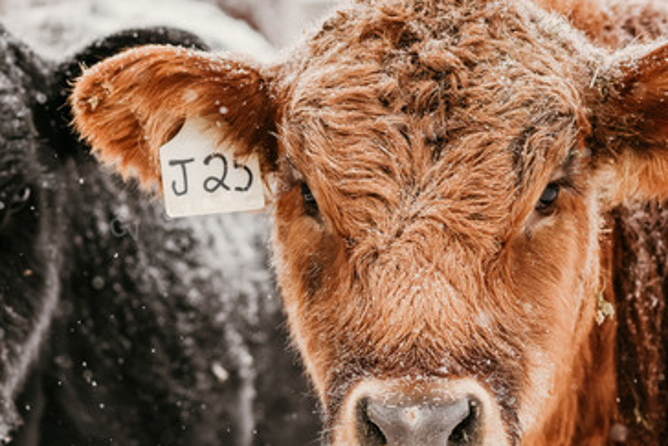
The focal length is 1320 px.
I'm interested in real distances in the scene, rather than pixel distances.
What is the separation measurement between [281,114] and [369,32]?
0.25m

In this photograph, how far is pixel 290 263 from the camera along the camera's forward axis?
2610 millimetres

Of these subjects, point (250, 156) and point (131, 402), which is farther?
point (131, 402)

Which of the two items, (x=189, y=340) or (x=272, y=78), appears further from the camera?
(x=189, y=340)

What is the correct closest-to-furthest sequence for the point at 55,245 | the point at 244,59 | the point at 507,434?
1. the point at 507,434
2. the point at 244,59
3. the point at 55,245

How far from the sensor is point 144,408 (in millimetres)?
3272

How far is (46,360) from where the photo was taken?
3.26m

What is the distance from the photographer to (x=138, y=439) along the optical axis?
3.23 meters

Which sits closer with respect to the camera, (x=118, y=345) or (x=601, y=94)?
(x=601, y=94)

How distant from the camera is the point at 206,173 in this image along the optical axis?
8.77 ft

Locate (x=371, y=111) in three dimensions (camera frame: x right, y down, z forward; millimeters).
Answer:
(66, -197, 2338)

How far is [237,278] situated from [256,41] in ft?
5.13

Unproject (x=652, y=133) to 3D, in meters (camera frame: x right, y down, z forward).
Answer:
(0.58, -0.16, 2.44)

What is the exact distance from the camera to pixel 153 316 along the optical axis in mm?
3394

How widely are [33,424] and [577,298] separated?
143 cm

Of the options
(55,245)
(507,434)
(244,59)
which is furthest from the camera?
(55,245)

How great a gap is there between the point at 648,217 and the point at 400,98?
0.68m

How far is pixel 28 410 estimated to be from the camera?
3.19m

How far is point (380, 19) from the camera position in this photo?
244 cm

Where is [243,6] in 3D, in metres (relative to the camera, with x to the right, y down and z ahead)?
(-0.42, -1.00, 6.11)

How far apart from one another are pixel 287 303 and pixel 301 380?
4.95ft

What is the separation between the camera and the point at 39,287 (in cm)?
308

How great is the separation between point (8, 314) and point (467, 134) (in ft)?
4.05
